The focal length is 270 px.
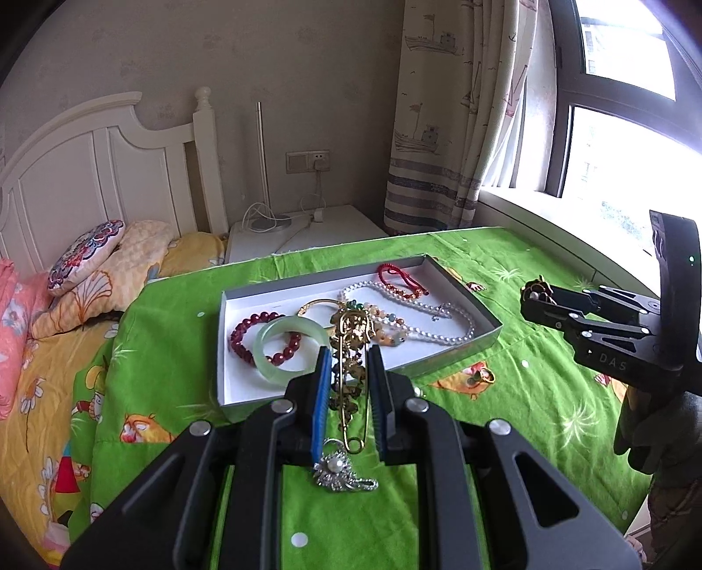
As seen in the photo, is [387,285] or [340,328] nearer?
[340,328]

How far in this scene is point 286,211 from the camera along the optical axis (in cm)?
105.4

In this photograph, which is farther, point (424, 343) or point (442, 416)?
point (424, 343)

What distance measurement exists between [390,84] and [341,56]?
240 mm

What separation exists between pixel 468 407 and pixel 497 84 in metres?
0.679

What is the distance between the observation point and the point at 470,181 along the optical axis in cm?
61.9

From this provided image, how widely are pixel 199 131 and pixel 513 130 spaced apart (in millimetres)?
1021

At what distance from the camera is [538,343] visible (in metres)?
0.270

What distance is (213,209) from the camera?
89.9 centimetres

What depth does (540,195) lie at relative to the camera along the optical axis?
0.702m

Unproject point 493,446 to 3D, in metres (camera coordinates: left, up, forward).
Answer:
(-0.037, -0.040, 0.053)

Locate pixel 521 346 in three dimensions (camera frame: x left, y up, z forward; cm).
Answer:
(-20.7, -6.9, 27.1)

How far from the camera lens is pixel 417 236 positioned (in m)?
0.513

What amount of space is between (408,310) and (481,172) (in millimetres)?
485

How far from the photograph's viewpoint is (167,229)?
83.2 cm

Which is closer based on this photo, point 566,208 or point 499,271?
point 499,271

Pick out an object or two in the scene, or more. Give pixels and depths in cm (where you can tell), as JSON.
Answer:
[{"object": "dark red bead bracelet", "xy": [244, 327]}, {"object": "pearl necklace", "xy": [443, 336]}, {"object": "jade bangle", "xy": [288, 349]}, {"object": "shallow grey tray", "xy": [443, 363], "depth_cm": 24.8}, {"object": "red cord bracelet", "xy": [397, 276]}, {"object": "long gold pin brooch", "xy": [351, 327], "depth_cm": 13.5}]

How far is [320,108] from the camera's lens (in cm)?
87.1
